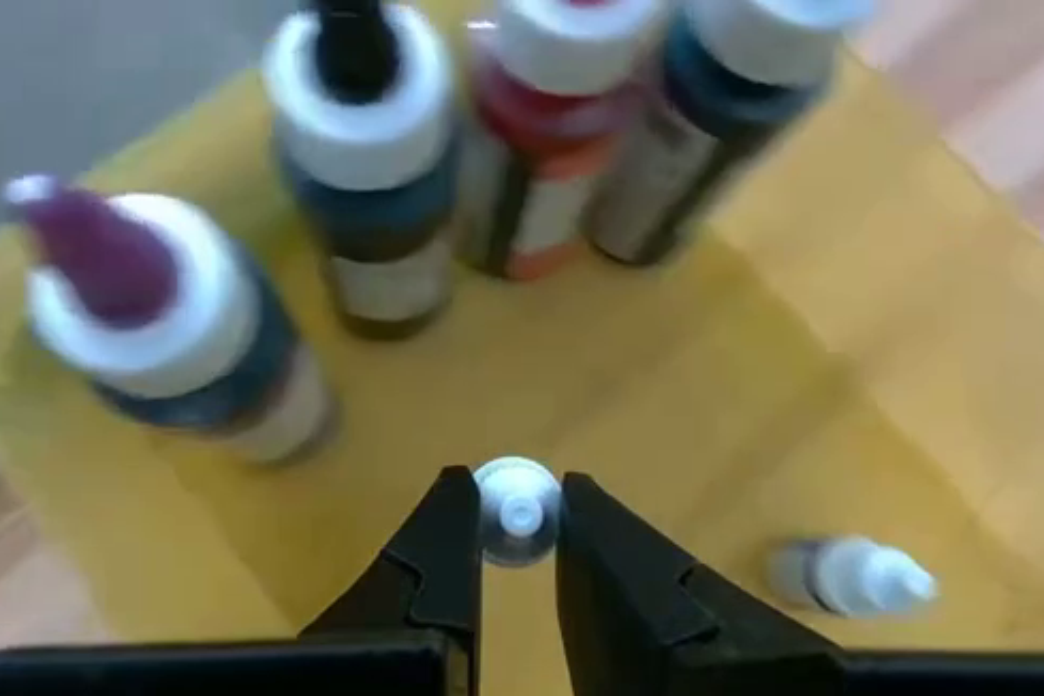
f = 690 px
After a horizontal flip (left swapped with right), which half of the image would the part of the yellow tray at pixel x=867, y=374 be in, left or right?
Left.
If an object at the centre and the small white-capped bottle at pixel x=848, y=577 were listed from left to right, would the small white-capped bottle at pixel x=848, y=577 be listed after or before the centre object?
After.
